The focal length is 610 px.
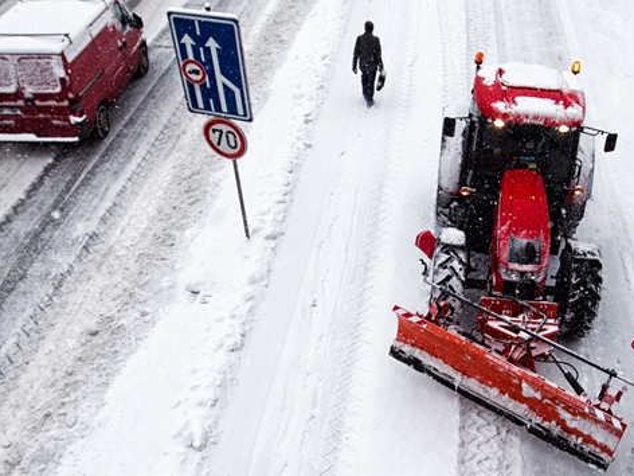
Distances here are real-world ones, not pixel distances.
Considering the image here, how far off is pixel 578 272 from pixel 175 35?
5011mm

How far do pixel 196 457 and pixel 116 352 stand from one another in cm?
178

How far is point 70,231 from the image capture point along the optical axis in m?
8.87

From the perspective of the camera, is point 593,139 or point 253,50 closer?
point 593,139

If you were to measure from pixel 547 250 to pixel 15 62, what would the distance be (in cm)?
812

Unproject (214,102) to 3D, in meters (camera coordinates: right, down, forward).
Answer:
(-1.15, -1.51, 6.92)

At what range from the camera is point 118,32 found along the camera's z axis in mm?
11264

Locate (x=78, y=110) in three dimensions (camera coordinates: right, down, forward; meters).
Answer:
(-3.82, -2.03, 9.95)

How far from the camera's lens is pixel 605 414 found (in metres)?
5.45

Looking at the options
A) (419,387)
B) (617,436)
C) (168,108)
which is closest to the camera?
(617,436)

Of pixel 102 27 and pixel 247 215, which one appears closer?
pixel 247 215

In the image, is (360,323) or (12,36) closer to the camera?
(360,323)

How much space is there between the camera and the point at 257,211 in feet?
29.2

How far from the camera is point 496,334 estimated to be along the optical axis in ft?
20.8

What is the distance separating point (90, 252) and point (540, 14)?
11.4 meters

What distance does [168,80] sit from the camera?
12.2 metres

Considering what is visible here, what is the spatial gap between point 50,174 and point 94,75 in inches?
72.2

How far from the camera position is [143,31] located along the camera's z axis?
12.8 meters

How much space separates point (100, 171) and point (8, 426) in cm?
467

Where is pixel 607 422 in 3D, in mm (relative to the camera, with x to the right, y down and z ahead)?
(2591, 1645, 5397)

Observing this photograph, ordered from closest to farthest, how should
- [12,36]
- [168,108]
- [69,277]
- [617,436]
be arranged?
1. [617,436]
2. [69,277]
3. [12,36]
4. [168,108]

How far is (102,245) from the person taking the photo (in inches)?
340

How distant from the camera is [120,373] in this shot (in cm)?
689
